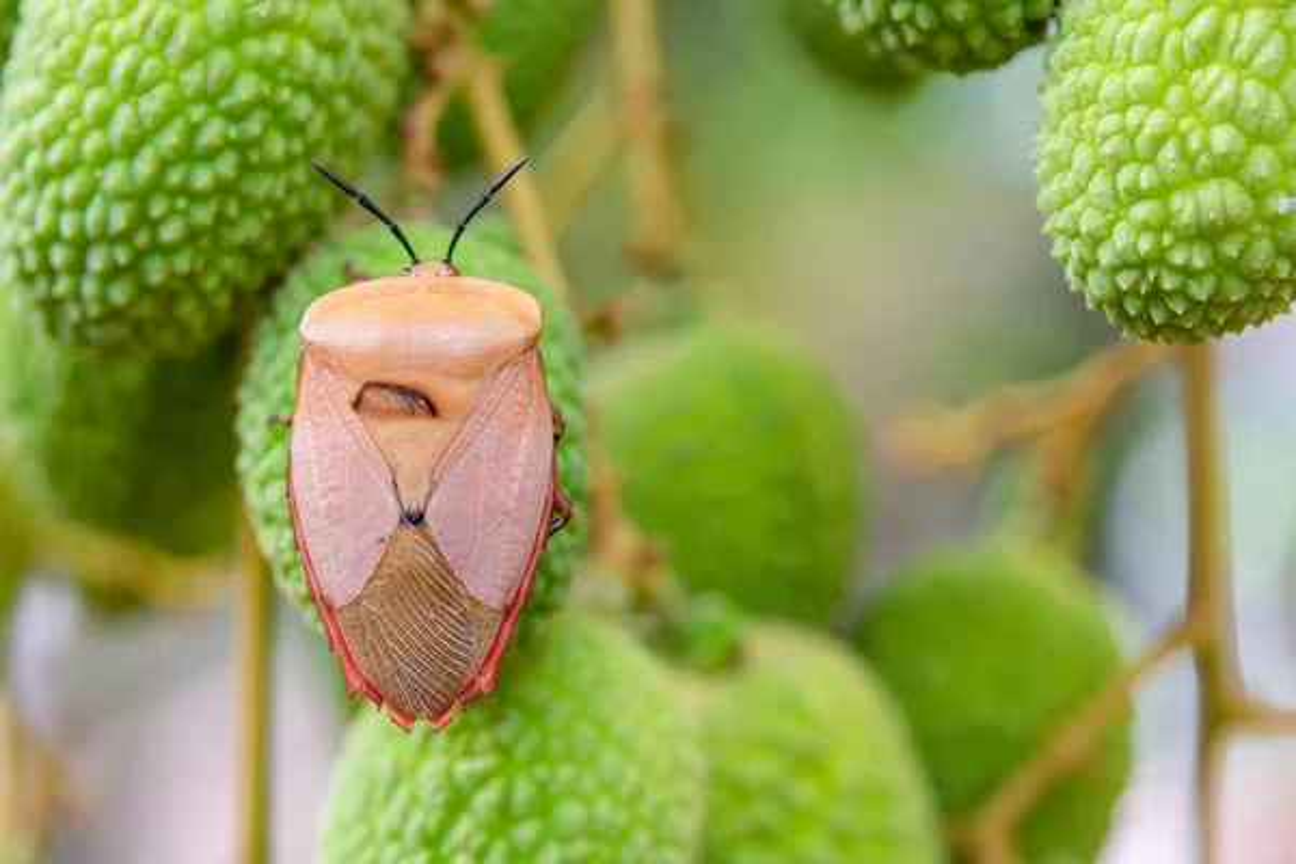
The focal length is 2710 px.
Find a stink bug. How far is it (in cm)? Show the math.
Position in the image: (422, 474)
Edges: (409, 729), (491, 184)
Span in the image = √((491 - 409)² + (729 - 184)²) = 551 px
True span ≈ 3.1 cm
Depth = focal length × true span / span in the image = 2710 × 3.1 / 551 = 15.2 cm
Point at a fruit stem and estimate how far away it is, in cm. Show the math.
Position in the image: (506, 156)
Edges: (456, 16), (573, 312)
Span in the image = √((573 - 456)² + (312 - 16)²) = 318 px
True span ≈ 2.1 cm
Depth = focal length × true span / span in the image = 2710 × 2.1 / 318 = 17.9 cm
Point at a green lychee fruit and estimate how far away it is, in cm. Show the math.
Position in the image: (284, 374)
Edges: (240, 405), (577, 379)
Span in the image = √((577 - 240)² + (405 - 379)²) = 338 px
True span ≈ 2.0 cm
Depth = focal length × true span / span in the image = 2710 × 2.0 / 338 = 16.0 cm
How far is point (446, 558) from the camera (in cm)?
14.9
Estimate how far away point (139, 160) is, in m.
0.159
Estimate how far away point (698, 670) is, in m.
0.188
